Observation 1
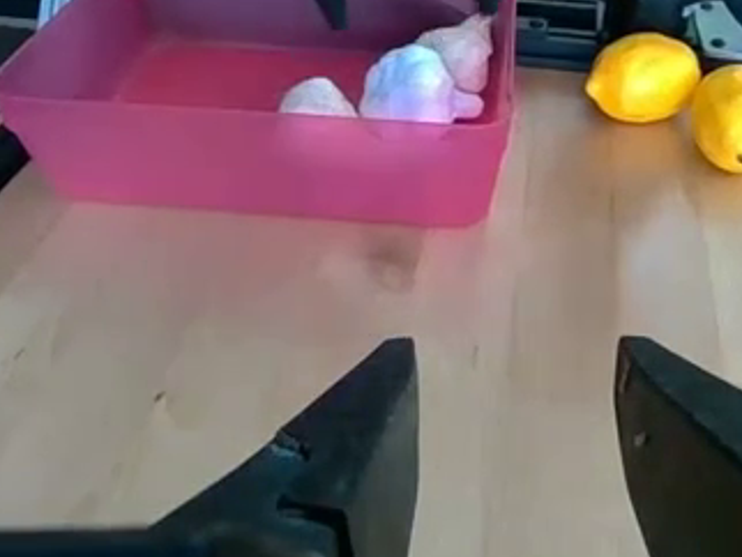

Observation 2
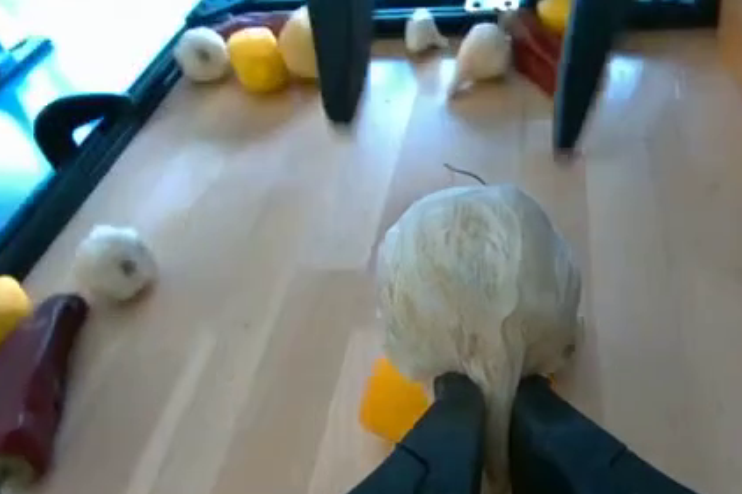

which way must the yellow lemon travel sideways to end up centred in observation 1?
left
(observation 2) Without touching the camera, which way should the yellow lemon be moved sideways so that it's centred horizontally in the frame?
right
